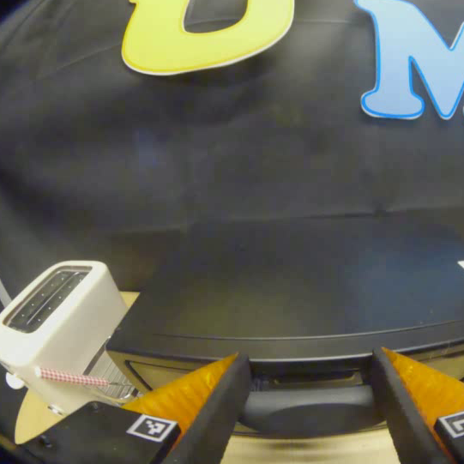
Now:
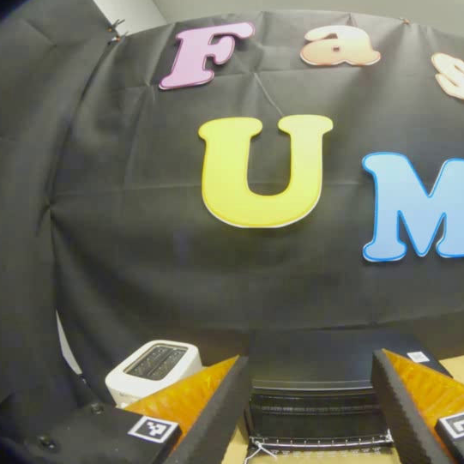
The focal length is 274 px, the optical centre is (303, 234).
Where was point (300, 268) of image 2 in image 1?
[263, 127]
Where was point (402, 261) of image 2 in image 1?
[418, 122]
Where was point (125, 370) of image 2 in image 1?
[7, 319]
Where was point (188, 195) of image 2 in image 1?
[104, 60]
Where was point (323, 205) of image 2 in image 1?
[298, 46]
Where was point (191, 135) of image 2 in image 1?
[121, 5]
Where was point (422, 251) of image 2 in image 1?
[445, 112]
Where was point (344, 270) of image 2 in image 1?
[333, 130]
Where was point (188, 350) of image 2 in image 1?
[92, 270]
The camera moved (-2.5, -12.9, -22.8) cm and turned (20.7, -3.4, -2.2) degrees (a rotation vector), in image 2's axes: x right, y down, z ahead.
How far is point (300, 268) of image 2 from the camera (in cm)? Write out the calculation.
Match in image 1: (263, 127)
Lens distortion: too large to triangulate
Estimated depth ≈ 65.1 cm
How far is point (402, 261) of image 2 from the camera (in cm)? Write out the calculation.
Match in image 1: (418, 122)
Lens distortion: too large to triangulate
Estimated depth ≈ 66.1 cm
